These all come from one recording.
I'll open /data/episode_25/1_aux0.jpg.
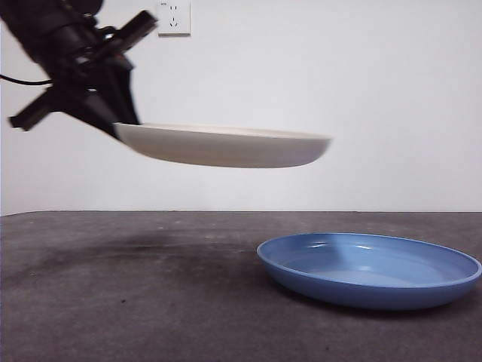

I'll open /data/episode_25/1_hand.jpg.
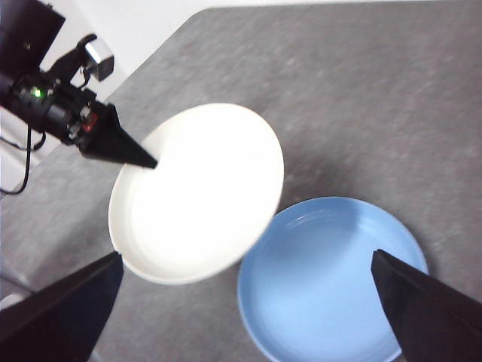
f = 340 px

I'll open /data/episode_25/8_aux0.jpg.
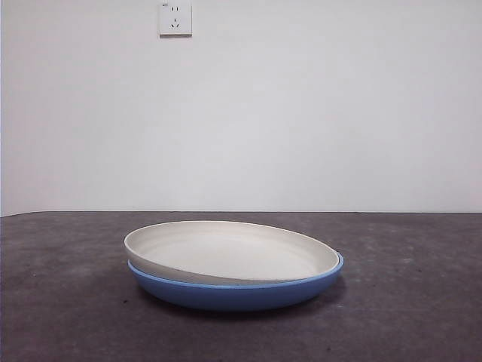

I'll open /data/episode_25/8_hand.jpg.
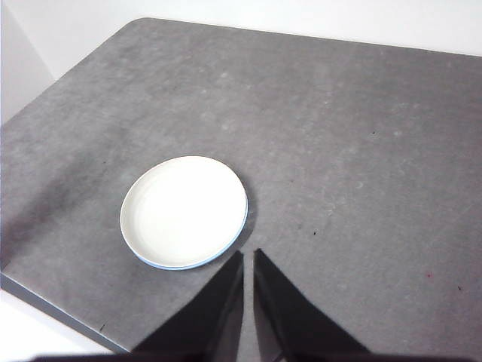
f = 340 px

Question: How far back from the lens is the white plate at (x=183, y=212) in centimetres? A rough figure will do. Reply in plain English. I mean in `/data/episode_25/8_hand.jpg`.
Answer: That's 56 cm.

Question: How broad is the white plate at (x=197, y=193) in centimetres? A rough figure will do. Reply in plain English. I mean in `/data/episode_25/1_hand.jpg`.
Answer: 19 cm, roughly.

